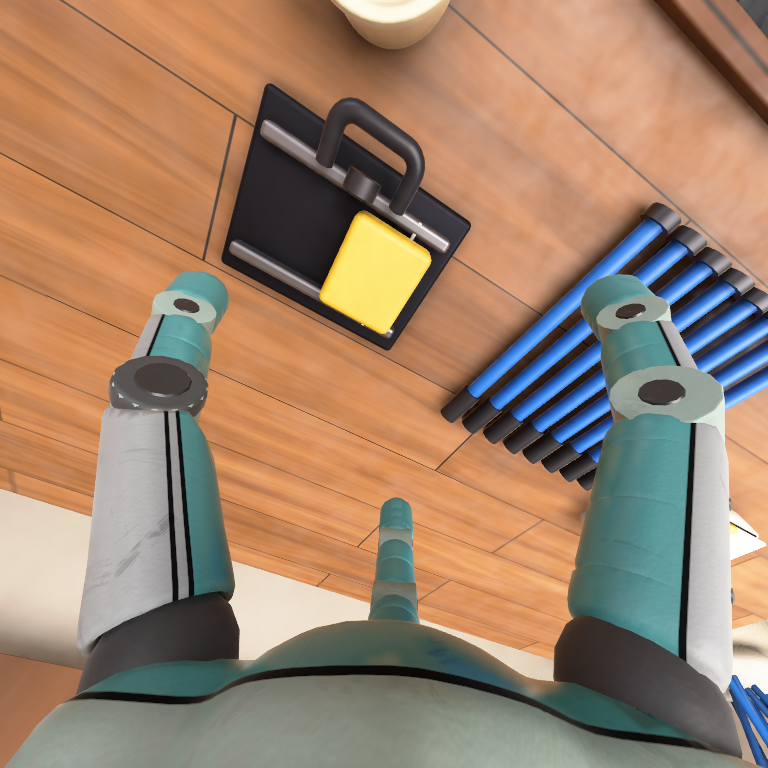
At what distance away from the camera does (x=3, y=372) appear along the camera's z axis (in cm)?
38.1

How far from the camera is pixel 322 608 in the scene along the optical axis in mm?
1216

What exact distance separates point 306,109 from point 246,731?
0.989ft

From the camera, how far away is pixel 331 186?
0.808 ft

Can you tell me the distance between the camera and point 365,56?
212 mm

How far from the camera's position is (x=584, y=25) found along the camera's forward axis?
199mm

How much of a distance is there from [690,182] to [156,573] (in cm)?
37.9

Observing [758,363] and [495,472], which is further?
[495,472]

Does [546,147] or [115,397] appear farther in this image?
[546,147]

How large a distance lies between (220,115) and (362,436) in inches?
13.15

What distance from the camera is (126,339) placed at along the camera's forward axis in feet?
1.134

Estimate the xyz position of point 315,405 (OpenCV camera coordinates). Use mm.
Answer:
(-84, 26, 383)

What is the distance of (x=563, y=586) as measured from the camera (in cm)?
59.5

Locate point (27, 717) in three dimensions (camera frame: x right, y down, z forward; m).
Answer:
(-0.766, 0.717, 0.672)

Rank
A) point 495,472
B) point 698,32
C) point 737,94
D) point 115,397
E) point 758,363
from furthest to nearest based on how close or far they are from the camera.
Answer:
point 495,472, point 758,363, point 737,94, point 698,32, point 115,397

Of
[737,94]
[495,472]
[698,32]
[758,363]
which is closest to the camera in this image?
[698,32]

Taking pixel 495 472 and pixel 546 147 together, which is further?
pixel 495 472

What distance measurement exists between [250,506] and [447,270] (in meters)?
0.465

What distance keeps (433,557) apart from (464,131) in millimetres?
600

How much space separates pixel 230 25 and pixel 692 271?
1.281ft

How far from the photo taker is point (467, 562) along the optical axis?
56.6 cm

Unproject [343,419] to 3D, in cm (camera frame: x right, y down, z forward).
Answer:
(-5.1, 4.5, 39.3)

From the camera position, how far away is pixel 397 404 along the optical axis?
1.231 feet
